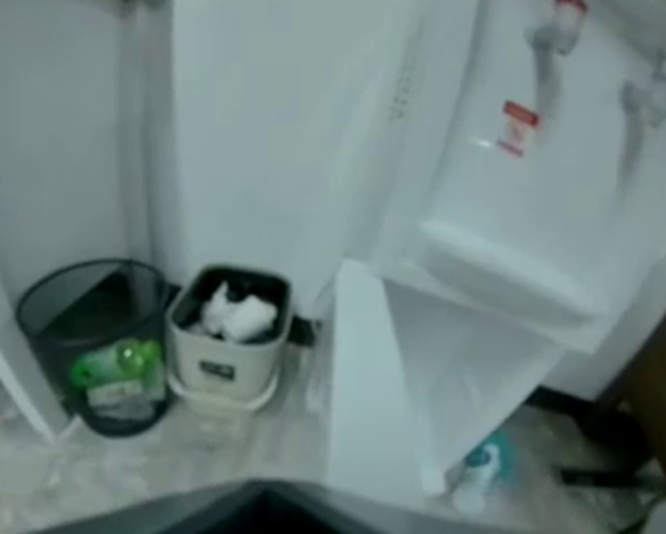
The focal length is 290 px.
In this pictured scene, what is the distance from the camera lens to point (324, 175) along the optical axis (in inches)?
22.23

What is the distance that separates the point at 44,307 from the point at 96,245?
0.555 ft

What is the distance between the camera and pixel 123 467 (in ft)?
1.046

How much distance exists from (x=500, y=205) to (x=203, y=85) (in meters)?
0.523

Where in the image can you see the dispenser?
(548, 138)

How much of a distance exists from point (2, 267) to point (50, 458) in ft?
1.125

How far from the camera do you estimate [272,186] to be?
0.569m

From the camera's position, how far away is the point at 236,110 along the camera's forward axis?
1.662 ft

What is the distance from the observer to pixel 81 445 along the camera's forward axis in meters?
0.315

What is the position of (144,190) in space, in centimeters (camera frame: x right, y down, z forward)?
(-38.6, -18.2, 53.8)

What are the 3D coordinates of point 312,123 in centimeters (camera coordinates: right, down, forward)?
(-2.8, -26.1, 52.2)

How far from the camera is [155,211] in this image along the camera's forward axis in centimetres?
59.1

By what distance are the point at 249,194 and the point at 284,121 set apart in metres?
0.154

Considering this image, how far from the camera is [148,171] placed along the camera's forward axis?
1.788ft

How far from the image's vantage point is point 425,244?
258 millimetres

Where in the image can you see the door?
[374, 406]

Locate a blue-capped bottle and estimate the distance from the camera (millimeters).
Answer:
(475, 469), 487 millimeters

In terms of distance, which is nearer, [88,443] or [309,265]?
[88,443]
